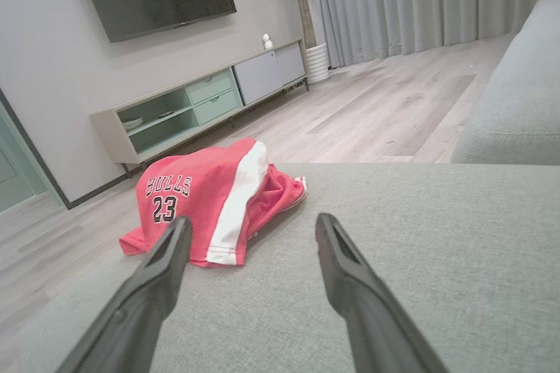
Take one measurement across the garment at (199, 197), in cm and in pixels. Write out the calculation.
Actual span ≈ 17.7 cm
Endpoints: (136, 187), (280, 211)
Apparent span = √((280 − 136)² + (211 − 187)²) = 146 px
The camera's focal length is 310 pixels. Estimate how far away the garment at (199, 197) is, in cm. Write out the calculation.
Distance = focal length × actual span / apparent span = 310 × 17.7 / 146 = 37.6 cm
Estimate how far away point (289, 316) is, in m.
0.239
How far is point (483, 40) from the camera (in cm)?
276.1
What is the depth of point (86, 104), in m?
2.038
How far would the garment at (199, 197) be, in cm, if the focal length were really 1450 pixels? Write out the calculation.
Distance = focal length × actual span / apparent span = 1450 × 17.7 / 146 = 175.8 cm
